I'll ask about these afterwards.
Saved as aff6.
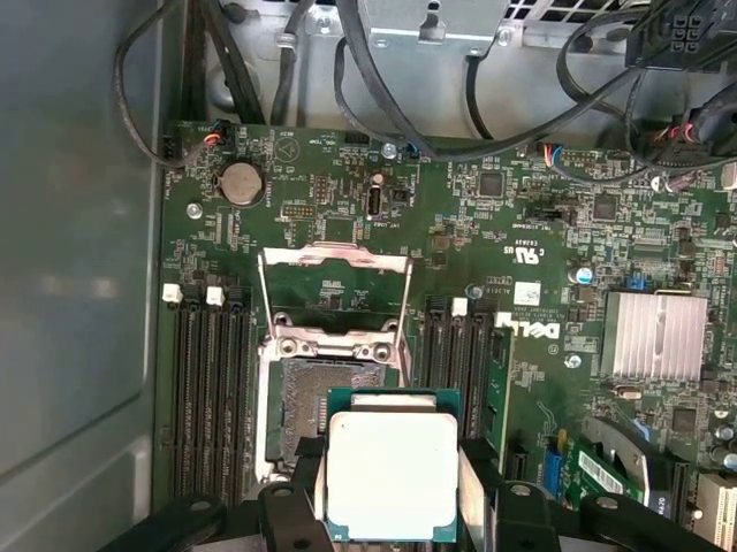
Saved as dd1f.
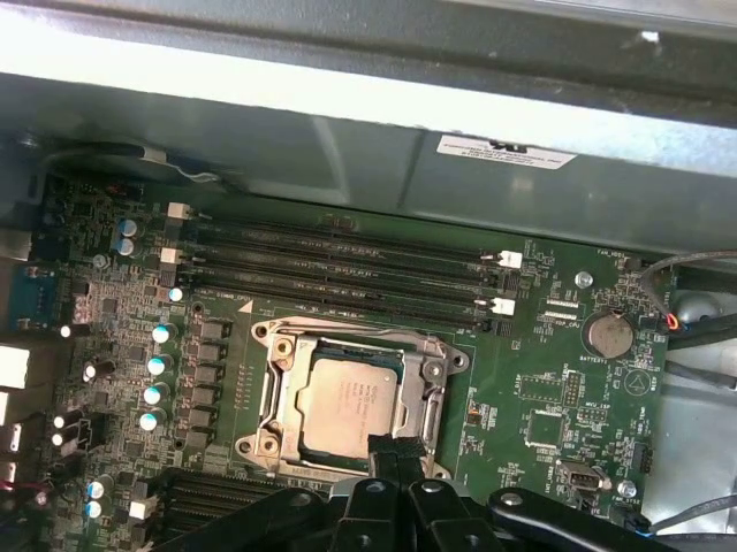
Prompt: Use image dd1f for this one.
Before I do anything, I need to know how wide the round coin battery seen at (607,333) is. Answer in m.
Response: 0.023 m

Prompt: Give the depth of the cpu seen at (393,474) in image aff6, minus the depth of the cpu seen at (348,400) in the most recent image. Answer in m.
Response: -0.067 m

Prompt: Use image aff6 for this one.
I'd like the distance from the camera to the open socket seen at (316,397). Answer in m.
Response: 0.229 m

